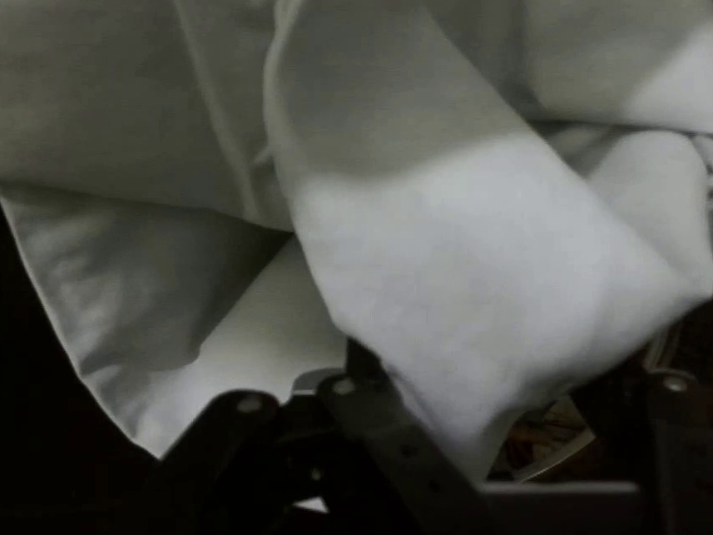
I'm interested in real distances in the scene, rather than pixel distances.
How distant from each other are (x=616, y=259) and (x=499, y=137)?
0.115 ft

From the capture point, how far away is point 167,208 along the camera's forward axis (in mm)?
177

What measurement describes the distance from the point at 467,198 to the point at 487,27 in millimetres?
48

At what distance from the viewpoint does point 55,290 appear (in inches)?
6.93

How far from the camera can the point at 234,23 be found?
14.6 cm

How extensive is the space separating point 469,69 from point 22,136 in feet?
0.35

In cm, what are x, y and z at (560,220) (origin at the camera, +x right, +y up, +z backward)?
(4.2, 1.0, -12.6)

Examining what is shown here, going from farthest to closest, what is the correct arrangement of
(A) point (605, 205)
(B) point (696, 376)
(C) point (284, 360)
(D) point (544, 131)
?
1. (B) point (696, 376)
2. (C) point (284, 360)
3. (D) point (544, 131)
4. (A) point (605, 205)

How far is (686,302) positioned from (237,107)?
0.11m

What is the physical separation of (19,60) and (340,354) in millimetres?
114

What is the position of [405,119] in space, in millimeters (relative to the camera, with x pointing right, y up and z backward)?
(11, 33, -136)

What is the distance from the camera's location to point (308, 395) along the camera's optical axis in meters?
0.13

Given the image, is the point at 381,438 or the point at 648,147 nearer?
the point at 381,438

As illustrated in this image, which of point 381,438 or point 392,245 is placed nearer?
point 381,438

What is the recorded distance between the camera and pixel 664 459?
93mm

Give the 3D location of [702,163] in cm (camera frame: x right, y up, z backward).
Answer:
(7.7, 2.3, -13.6)

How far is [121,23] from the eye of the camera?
5.70 inches

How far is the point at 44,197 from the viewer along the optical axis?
0.533 ft

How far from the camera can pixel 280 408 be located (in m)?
0.12

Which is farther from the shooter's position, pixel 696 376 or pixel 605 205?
pixel 696 376

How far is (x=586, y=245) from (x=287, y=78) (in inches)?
2.90

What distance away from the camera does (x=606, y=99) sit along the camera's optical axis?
0.14 m

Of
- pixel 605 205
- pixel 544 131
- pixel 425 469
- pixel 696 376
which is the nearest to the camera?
pixel 425 469
